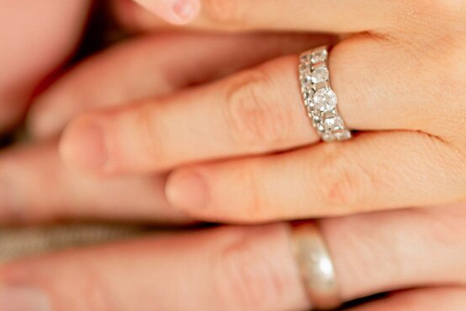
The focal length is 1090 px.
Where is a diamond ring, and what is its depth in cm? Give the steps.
Location: (320, 96)
Endpoints: (309, 51), (334, 141)
Size in pixels = sqrt((334 - 309)^2 + (141 - 51)^2) = 93 px
Real size ≈ 2.0 cm
Distance = focal length * real size / size in pixels = 1090 * 2.0 / 93 = 23.4 cm
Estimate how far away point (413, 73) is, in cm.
22.3
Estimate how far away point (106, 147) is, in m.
0.253
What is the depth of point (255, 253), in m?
0.250
